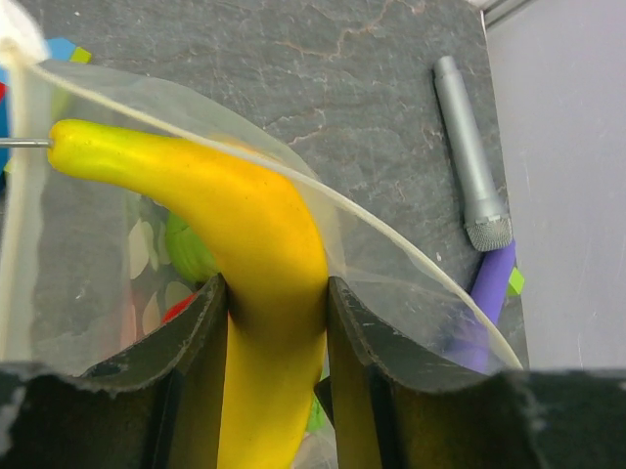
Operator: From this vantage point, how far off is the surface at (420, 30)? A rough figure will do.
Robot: approx. 53 cm
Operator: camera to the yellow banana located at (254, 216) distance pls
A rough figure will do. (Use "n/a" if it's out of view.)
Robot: approx. 13 cm
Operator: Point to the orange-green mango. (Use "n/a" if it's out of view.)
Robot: n/a
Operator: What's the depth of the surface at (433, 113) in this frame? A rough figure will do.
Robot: approx. 51 cm
